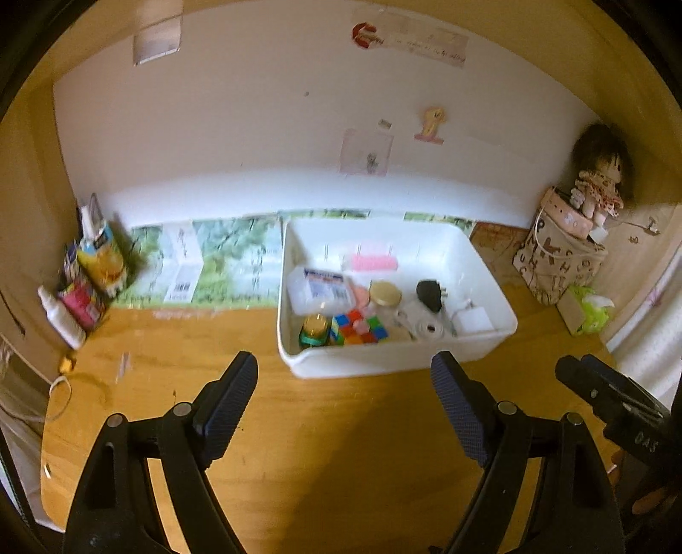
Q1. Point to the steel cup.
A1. Not in this picture.

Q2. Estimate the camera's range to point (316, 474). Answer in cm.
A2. 23.4 centimetres.

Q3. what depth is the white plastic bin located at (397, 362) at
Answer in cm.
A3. 30.5 centimetres.

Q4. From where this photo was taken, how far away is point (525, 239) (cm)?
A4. 49.2 centimetres.

